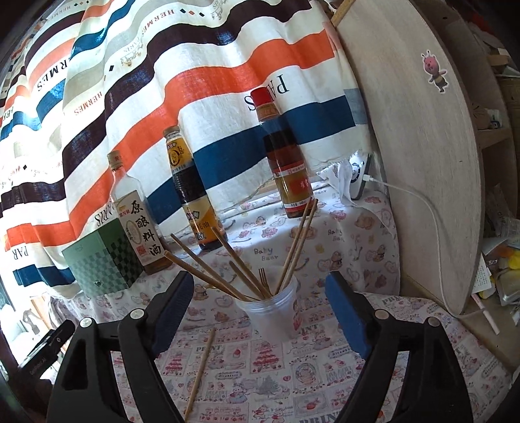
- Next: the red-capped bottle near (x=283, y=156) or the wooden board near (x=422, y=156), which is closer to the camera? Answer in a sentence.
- Between the red-capped bottle near (x=283, y=156) and the wooden board near (x=422, y=156), the one that comes first in depth is the wooden board.
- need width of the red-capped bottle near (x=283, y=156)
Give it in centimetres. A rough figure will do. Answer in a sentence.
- The width across the red-capped bottle near (x=283, y=156) works out to 6 centimetres.
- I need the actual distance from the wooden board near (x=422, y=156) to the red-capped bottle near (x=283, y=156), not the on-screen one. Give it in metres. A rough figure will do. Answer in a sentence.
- The actual distance between the wooden board near (x=422, y=156) and the red-capped bottle near (x=283, y=156) is close to 0.23 metres.
